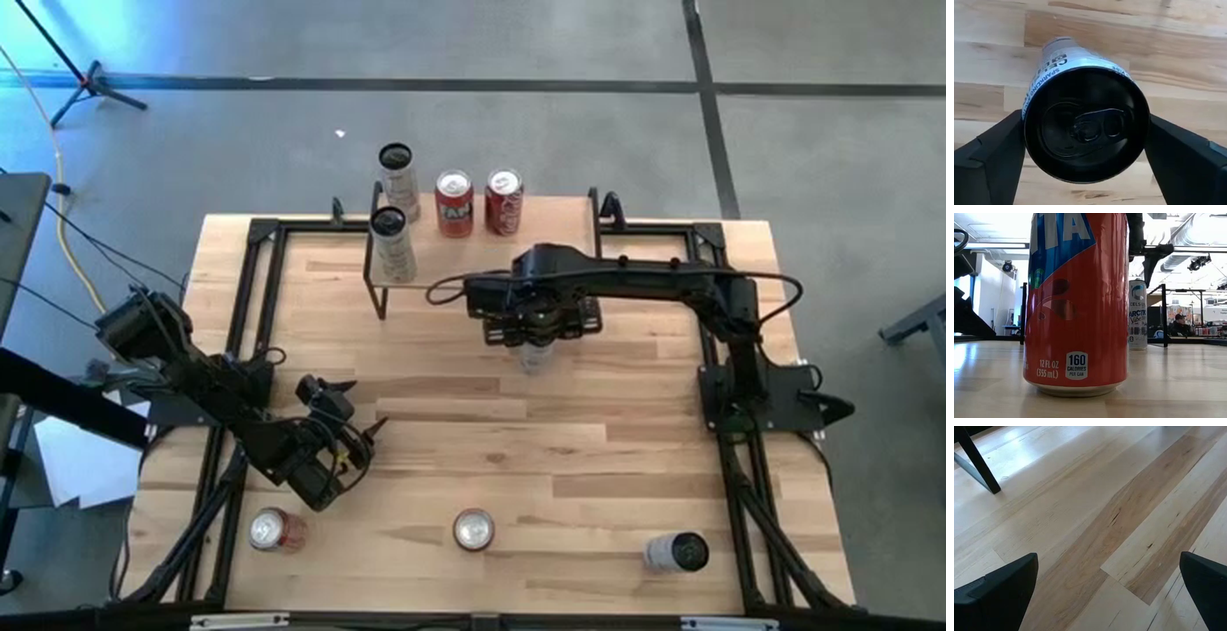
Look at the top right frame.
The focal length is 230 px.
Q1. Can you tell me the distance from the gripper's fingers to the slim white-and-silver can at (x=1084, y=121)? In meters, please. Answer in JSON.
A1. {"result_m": 0.016}

